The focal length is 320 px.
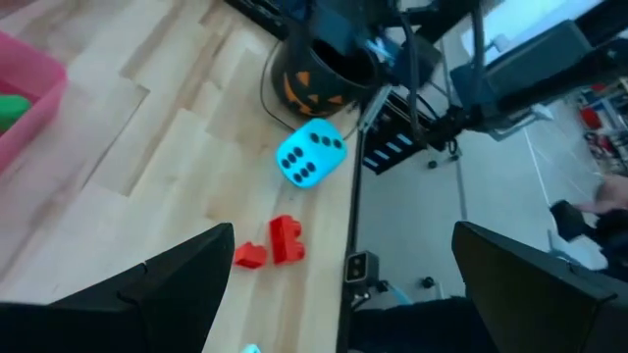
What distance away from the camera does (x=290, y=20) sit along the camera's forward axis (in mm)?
335

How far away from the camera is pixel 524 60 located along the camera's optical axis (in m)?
2.347

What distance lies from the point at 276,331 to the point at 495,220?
286.1 centimetres

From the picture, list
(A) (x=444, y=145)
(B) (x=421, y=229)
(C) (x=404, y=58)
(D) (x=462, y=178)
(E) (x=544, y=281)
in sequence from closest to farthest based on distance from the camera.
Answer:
1. (E) (x=544, y=281)
2. (C) (x=404, y=58)
3. (A) (x=444, y=145)
4. (B) (x=421, y=229)
5. (D) (x=462, y=178)

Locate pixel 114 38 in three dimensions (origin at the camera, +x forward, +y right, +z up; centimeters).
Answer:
(44.0, -28.3, 19.7)

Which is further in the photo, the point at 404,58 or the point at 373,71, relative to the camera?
the point at 373,71

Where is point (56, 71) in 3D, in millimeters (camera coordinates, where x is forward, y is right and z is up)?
(324, -268, 112)

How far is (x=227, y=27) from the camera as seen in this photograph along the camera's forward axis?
22.82 inches

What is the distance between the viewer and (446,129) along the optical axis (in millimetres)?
811

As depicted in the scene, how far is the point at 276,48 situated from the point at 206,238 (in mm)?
617

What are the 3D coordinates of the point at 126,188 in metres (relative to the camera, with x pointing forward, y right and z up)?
(0.369, -0.223, -0.011)

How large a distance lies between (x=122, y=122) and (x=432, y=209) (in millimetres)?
2174

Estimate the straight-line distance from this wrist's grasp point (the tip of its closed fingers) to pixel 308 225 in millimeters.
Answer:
395

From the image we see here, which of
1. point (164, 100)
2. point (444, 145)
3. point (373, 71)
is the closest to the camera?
point (164, 100)

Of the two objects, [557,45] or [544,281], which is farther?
[557,45]

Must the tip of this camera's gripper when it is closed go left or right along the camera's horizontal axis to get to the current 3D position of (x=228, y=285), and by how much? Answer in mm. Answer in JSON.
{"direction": "left", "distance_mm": 120}

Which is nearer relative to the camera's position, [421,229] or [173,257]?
[173,257]

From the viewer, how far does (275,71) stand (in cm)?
54.5

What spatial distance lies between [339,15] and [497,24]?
14.559 ft

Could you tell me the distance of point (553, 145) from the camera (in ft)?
15.615

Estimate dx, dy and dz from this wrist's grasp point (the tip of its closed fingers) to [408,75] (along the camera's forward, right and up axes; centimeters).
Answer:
(19.7, 7.9, 11.9)

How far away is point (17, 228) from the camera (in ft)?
0.981

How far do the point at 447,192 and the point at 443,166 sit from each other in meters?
0.247

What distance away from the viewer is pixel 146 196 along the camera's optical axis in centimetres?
37.9

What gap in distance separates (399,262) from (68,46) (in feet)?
5.818

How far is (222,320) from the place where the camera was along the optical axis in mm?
370

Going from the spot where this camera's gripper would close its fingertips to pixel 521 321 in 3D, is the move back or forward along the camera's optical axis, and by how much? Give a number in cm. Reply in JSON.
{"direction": "back", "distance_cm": 3.3}
